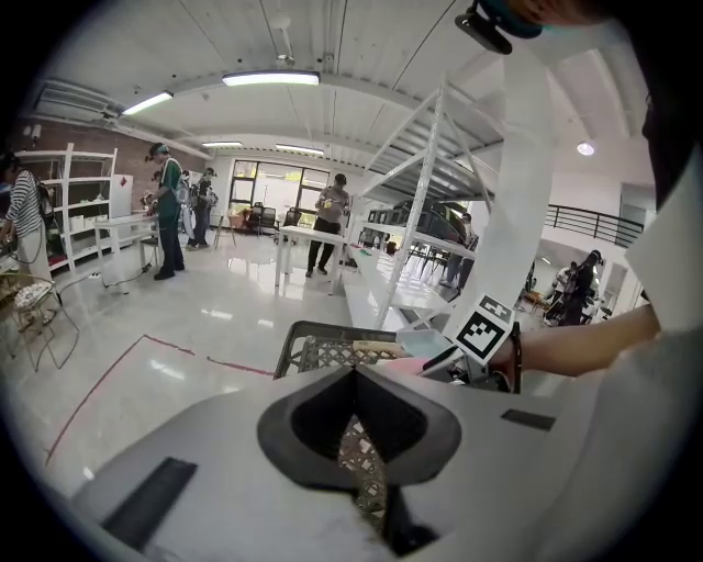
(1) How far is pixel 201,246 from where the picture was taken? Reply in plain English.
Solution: About 8.8 ft from the camera.
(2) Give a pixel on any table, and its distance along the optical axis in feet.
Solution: 311,234, 6.4 ft
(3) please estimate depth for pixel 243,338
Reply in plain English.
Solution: Depth: 3.8 ft.
